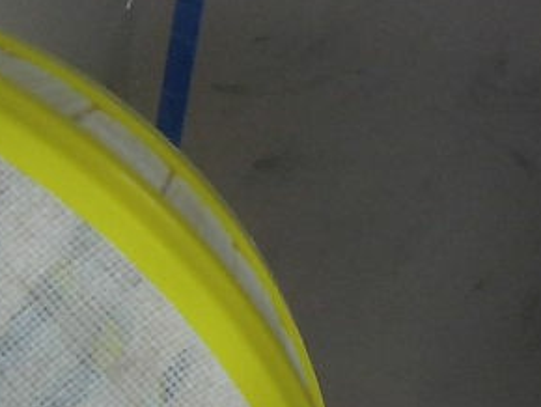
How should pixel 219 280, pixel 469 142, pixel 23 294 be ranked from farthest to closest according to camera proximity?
pixel 469 142
pixel 23 294
pixel 219 280

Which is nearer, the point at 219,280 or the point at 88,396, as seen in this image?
the point at 219,280

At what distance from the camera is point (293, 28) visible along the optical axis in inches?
12.60

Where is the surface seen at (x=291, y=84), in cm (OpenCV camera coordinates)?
(0.8, -4.3, 32.1)

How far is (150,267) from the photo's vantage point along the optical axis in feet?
0.39

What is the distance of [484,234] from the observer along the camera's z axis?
321 mm

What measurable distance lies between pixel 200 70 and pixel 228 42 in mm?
14

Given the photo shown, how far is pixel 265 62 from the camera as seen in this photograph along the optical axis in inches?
12.64

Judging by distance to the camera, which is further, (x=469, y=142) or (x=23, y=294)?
(x=469, y=142)

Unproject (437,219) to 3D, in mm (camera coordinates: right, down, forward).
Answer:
(62, 6, 322)

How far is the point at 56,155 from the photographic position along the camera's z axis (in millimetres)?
116

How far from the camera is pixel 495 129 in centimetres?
31.9

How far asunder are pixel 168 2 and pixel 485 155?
0.422ft

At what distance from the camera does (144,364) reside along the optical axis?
0.16 metres

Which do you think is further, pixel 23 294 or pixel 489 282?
pixel 489 282

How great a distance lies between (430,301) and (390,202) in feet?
0.13

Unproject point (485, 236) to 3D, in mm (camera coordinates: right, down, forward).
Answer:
(80, 12, 321)

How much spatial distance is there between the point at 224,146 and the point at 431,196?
0.08m

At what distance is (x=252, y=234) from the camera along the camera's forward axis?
0.33 m

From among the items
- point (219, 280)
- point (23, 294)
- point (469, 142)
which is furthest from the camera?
point (469, 142)

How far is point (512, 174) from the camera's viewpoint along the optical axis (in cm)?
31.9

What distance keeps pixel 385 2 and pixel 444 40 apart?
2.5 cm

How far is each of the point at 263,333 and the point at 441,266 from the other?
0.21 m
